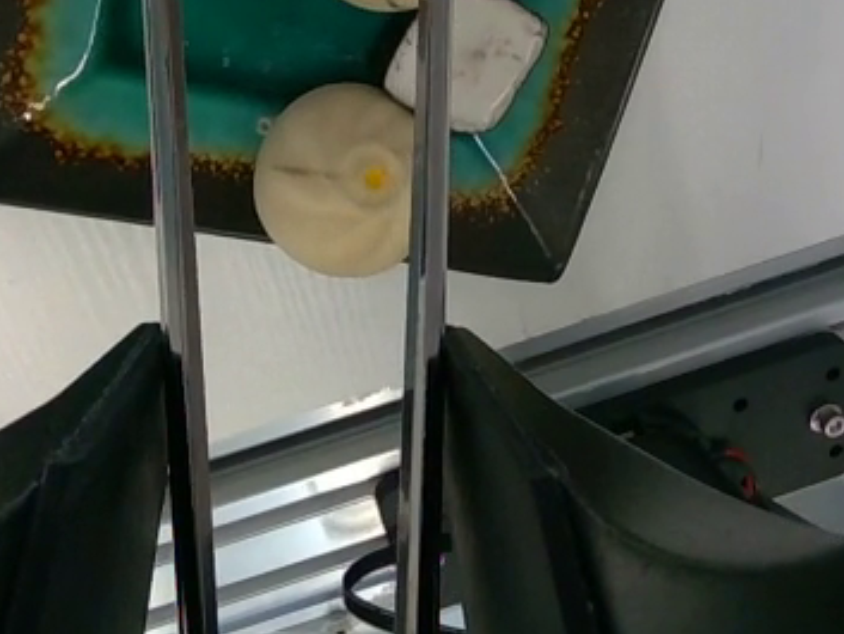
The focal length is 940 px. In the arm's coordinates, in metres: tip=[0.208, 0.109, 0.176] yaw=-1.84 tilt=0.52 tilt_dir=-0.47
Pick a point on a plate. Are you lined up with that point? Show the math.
Plate: at (46, 116)
Where the gripper would land: (250, 116)
Error right in the picture ≈ -0.061 m
Error up in the picture ≈ 0.005 m
Picture right, in the arm's axes = (cos(yaw), sin(yaw)) = (cos(-1.84), sin(-1.84)) = (-0.266, -0.964)
Picture up, in the arm's axes = (-sin(yaw), cos(yaw)) = (0.964, -0.266)
Move = error right × picture right + error up × picture up = -0.061 × (-0.266, -0.964) + 0.005 × (0.964, -0.266) = (0.021, 0.057) m
Target = tip + move = (0.208, 0.109) + (0.021, 0.057) = (0.229, 0.166) m
Length of the move = √(0.021² + 0.057²) = 0.061 m
Lined up (within 0.02 m)? 0.061 ≥ 0.02, so no
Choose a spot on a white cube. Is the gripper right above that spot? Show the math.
White cube: at (498, 37)
Where the gripper would land: (250, 116)
Error right in the picture ≈ 0.073 m
Error up in the picture ≈ 0.026 m
Picture right, in the arm's axes = (cos(yaw), sin(yaw)) = (cos(-1.84), sin(-1.84)) = (-0.266, -0.964)
Picture up, in the arm's axes = (-sin(yaw), cos(yaw)) = (0.964, -0.266)
Move = error right × picture right + error up × picture up = 0.073 × (-0.266, -0.964) + 0.026 × (0.964, -0.266) = (0.006, -0.077) m
Target = tip + move = (0.208, 0.109) + (0.006, -0.077) = (0.214, 0.032) m
Length of the move = √(0.006² + (-0.077)²) = 0.077 m
Lined up (within 0.02 m)? 0.077 ≥ 0.02, so no
